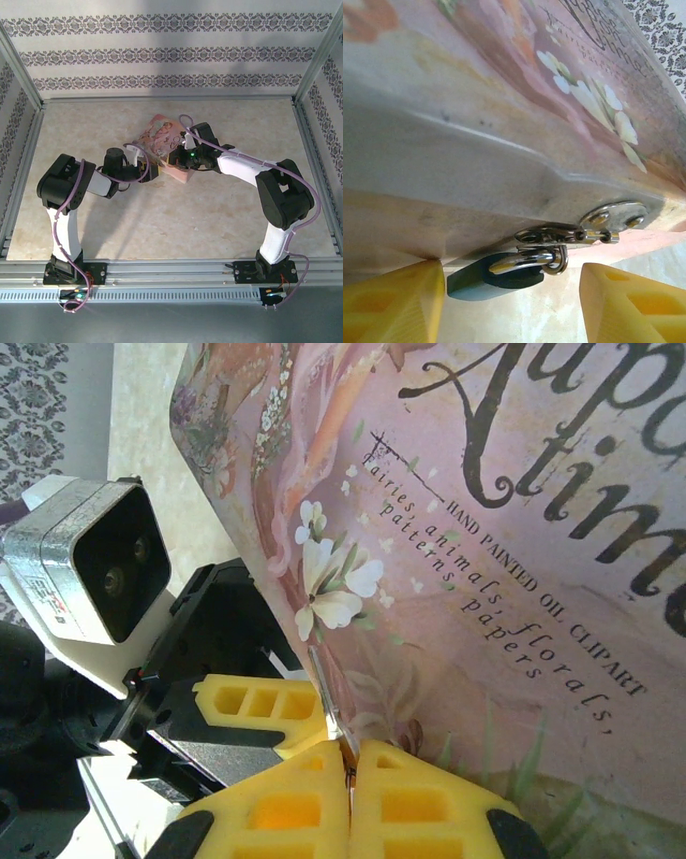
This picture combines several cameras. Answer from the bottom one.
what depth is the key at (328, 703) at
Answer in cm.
Roughly 10.5 cm.
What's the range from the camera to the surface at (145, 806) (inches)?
Roughly 17.1 in.
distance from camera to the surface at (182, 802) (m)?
Roughly 0.164 m.
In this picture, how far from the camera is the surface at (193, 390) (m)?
Roughly 0.158 m.
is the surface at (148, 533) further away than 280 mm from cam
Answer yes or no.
No.
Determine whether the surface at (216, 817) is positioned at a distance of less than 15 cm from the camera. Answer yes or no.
Yes.
